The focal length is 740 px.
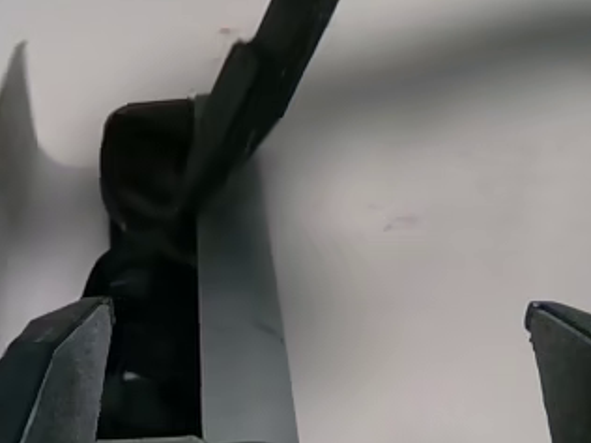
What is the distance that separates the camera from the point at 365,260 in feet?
0.767

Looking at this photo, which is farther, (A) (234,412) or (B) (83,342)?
(A) (234,412)

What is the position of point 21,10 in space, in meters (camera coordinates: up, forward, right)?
(0.120, 0.409, -0.156)

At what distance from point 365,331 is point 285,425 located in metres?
0.052

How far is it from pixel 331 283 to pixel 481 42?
17.2 cm

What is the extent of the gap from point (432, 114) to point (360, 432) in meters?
0.154

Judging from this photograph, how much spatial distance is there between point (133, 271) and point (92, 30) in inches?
8.86

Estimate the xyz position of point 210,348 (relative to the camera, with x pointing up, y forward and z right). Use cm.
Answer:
(-3.1, 17.7, -2.1)

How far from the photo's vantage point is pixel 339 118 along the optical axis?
11.84 inches

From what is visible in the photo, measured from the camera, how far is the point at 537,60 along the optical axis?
0.328 meters

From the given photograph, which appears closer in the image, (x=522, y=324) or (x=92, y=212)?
(x=522, y=324)

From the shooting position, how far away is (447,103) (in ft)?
0.999

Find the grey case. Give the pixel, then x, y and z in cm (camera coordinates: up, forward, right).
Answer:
(212, 352), at (-3.2, 17.6, -2.0)

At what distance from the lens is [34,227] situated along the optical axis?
25.1cm

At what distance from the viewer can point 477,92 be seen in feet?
1.015

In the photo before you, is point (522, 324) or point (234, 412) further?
point (522, 324)

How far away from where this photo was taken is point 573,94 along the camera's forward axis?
304 mm

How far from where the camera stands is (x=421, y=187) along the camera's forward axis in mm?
261
